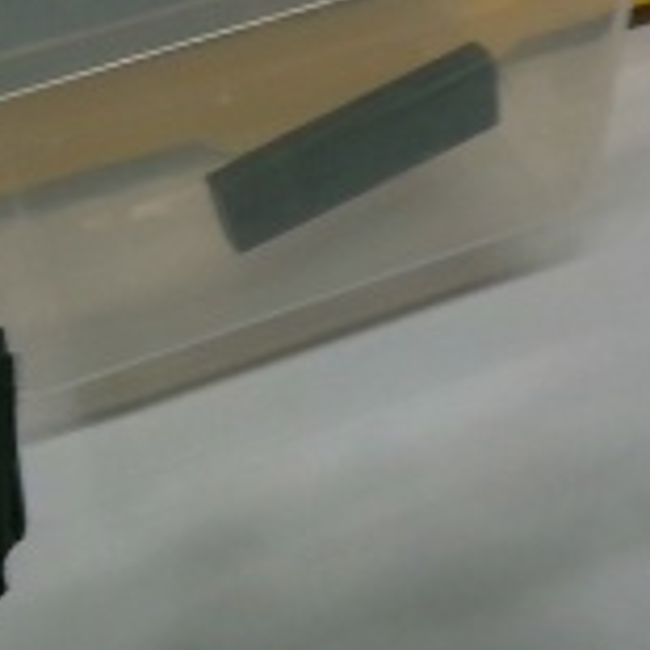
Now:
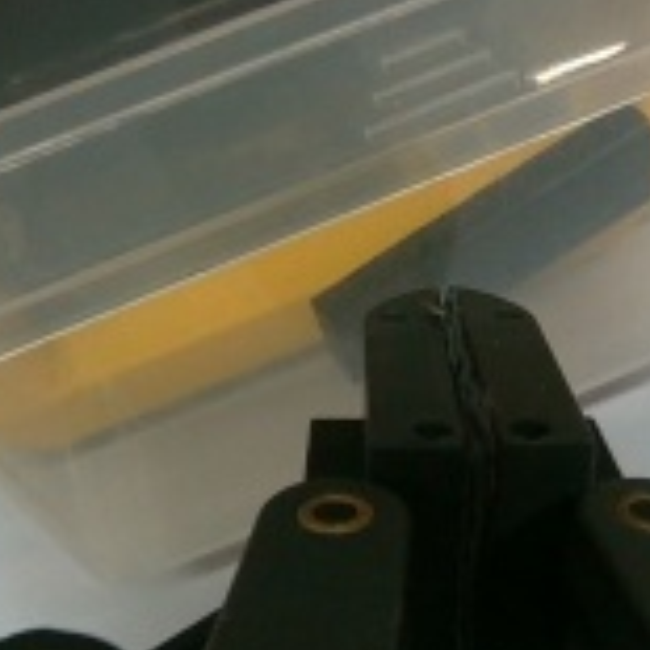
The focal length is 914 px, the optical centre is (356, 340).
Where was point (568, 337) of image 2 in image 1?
hidden
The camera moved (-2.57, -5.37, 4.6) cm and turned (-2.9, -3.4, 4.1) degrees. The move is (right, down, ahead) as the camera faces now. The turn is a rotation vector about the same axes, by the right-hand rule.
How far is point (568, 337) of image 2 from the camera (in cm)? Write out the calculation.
In image 1: hidden, so can't triangulate
Depth by eye ≈ 14.1 cm
